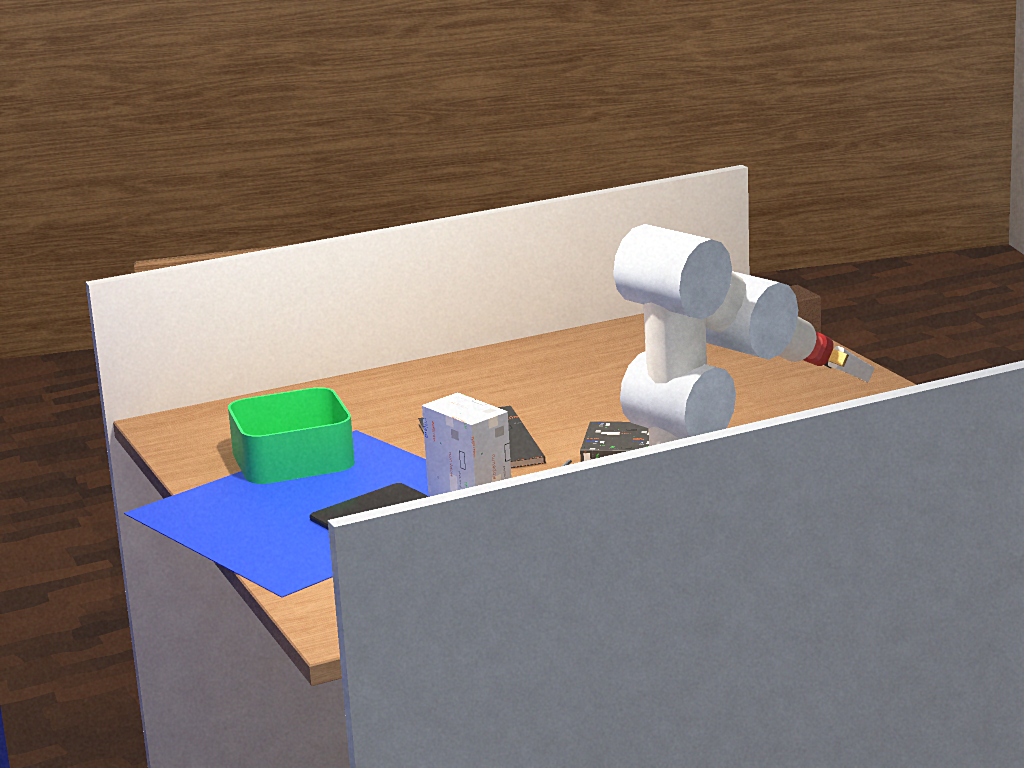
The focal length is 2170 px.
1. please estimate depth for the box at (x=464, y=444)
a. 2.76 m
b. 1.42 m
c. 5.37 m
a. 2.76 m
2. What distance is the bin at (x=293, y=445) from the camera at?
a. 0.97 m
b. 0.56 m
c. 3.01 m
d. 1.71 m
c. 3.01 m
3. Estimate the camera's range to the surface at (x=960, y=630).
a. 2.69 m
b. 1.71 m
c. 1.09 m
d. 0.69 m
a. 2.69 m
4. I want to know how far the surface at (x=444, y=438) is from the camera.
a. 1.36 m
b. 0.66 m
c. 2.79 m
c. 2.79 m
5. How far does the surface at (x=355, y=453) lie from the point of view of this shot?
a. 5.36 m
b. 3.10 m
c. 16.00 m
d. 9.26 m
b. 3.10 m
6. Quick one: the surface at (x=333, y=448) or the surface at (x=703, y=540), which is farther out from the camera?
a. the surface at (x=703, y=540)
b. the surface at (x=333, y=448)
b. the surface at (x=333, y=448)
7. Tell me the distance from the camera to the surface at (x=256, y=474).
a. 3.01 m
b. 1.48 m
a. 3.01 m
